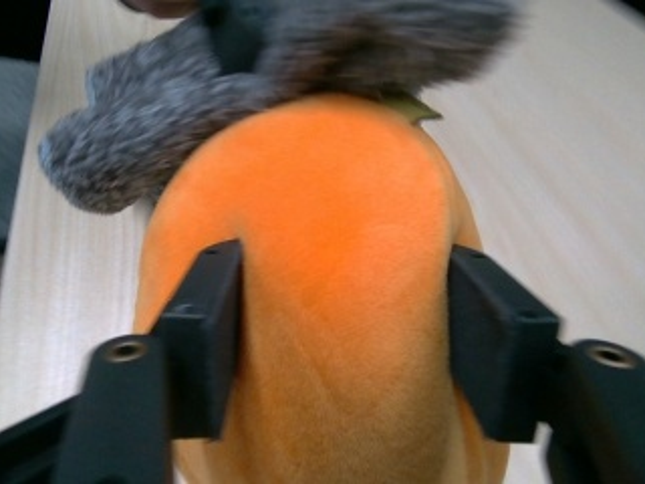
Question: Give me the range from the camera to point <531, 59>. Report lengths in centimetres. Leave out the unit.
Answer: 41.2

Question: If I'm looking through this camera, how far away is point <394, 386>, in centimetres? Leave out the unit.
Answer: 8.1

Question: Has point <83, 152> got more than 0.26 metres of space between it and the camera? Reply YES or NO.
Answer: NO

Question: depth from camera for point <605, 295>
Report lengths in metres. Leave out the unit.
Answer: 0.246

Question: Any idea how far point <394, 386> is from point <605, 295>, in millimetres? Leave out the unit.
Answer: 216

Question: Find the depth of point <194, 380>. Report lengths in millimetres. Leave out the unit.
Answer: 68

